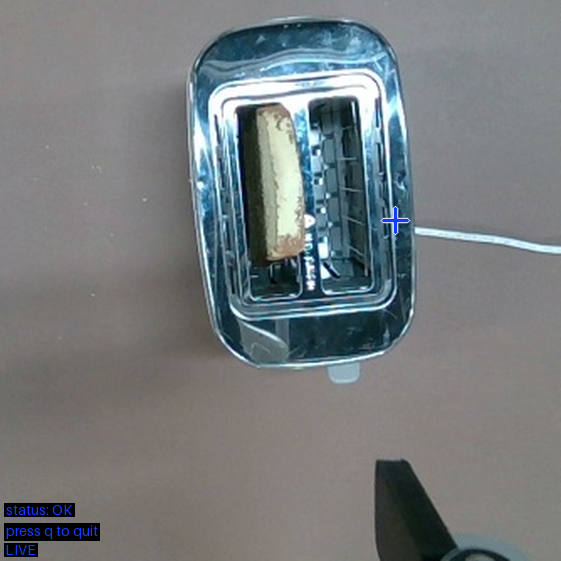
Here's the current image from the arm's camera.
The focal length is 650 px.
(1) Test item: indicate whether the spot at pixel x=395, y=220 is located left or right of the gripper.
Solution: right
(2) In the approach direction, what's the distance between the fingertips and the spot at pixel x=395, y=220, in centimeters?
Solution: 30.8
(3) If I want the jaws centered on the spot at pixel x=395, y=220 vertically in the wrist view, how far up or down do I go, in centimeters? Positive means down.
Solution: -3.6
